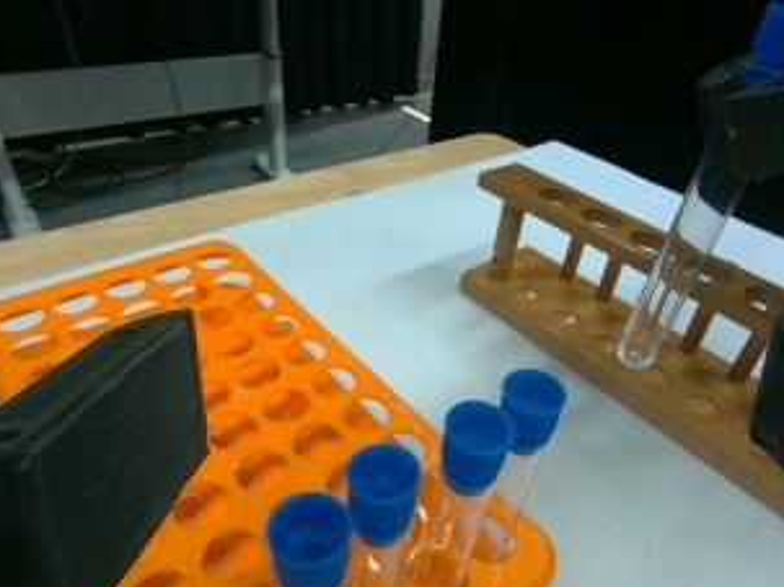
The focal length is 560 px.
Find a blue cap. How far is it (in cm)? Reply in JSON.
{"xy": [309, 523], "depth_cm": 11.1}
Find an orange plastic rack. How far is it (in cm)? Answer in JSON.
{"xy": [301, 404], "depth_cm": 22.8}
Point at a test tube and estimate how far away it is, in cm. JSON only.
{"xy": [384, 469], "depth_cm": 12.2}
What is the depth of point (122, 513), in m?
0.067
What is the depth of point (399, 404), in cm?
22.7
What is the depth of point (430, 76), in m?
2.746
